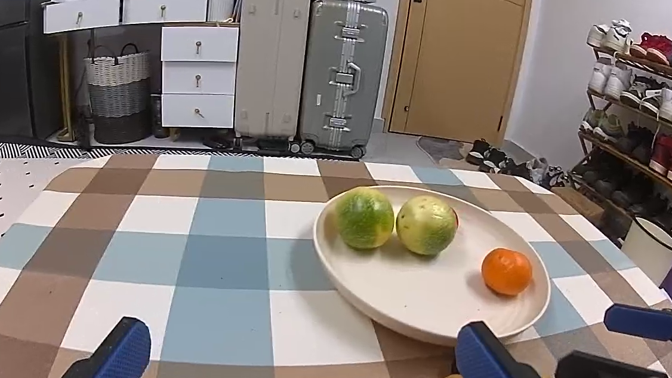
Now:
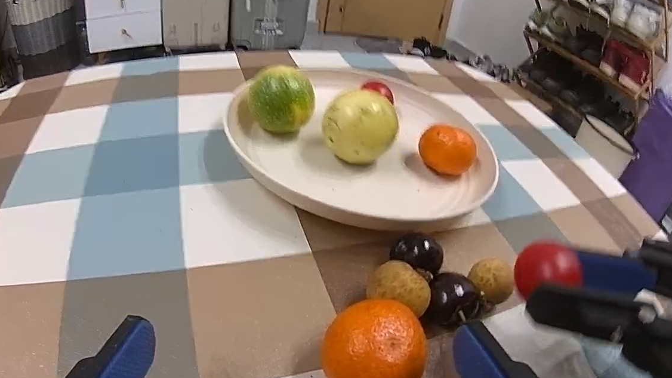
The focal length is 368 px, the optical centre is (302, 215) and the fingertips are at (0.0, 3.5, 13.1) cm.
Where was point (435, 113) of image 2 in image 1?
[497, 233]
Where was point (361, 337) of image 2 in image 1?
out of view
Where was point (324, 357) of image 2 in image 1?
out of view
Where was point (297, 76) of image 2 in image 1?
[380, 198]
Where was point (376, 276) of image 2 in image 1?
out of view
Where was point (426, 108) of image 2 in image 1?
[488, 228]
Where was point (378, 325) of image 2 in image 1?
out of view
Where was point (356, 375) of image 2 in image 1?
out of view
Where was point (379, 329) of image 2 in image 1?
out of view
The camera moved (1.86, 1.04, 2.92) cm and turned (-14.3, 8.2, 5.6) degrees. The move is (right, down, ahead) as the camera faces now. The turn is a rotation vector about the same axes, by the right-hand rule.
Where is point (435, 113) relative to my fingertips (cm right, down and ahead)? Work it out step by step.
Match in image 1: (497, 233)
Lens distortion: too large to triangulate
Estimated depth: about 30.3 cm
Right of the camera: about 11.8 cm
Down from the camera: about -9.1 cm
From the fingertips = (right, down, depth) - fingertips = (11.8, -9.1, 30.3) - (0.0, 3.5, 13.1) = (11.8, -12.6, 17.2) cm
Would the fingertips close on that exact spot? no
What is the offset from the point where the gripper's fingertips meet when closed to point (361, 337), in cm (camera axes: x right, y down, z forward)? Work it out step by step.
Match in image 1: out of view, so can't triangulate
Estimated depth: about 12.0 cm
Right of the camera: about 2.0 cm
Down from the camera: about 4.2 cm
From the fingertips = (right, down, depth) - fingertips = (2.0, 4.2, 12.0) - (0.0, 3.5, 13.1) = (2.0, 0.7, -1.1) cm
Would the fingertips close on that exact spot? maybe
